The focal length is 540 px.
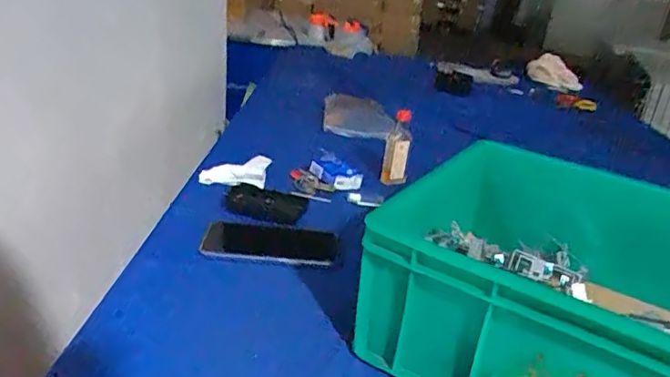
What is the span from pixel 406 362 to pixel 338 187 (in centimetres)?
36.2

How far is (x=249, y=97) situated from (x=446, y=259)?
123.6cm

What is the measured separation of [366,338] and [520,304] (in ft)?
0.51

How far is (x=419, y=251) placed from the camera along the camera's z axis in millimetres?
425

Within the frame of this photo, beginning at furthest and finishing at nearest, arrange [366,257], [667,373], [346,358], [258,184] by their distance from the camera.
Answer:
[258,184], [346,358], [366,257], [667,373]

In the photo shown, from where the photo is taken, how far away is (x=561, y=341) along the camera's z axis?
38.7 cm

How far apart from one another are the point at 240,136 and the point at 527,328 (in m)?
1.30

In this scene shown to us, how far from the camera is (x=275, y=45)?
1.74m

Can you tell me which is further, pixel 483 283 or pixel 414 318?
pixel 414 318

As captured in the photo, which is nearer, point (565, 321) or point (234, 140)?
point (565, 321)

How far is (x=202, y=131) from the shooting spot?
1.23 m

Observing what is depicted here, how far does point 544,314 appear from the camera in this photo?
0.39m

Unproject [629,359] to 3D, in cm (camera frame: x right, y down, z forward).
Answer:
(19.8, 11.5, 36.2)

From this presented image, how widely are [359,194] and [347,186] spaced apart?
0.97 inches

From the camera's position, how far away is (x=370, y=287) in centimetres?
46.9

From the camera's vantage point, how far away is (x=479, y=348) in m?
0.43

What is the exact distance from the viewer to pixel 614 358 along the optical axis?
36.8 centimetres

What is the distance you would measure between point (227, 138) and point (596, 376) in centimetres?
133.2

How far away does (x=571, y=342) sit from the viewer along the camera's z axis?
0.38 m

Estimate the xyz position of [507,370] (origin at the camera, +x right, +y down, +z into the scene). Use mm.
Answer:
(137, 144, 427)

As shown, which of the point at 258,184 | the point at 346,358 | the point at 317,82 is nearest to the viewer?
the point at 346,358

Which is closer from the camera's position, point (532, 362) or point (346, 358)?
point (532, 362)

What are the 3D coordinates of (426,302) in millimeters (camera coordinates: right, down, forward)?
(75, 94, 443)
